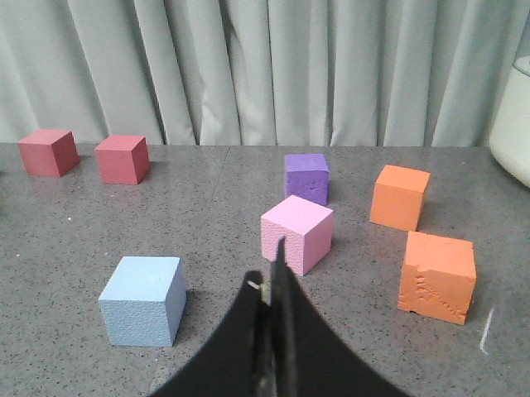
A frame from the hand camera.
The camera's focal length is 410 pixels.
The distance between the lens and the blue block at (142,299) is 35.9cm.
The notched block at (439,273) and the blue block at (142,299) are 27.2cm apart.
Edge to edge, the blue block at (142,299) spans 8.8cm.
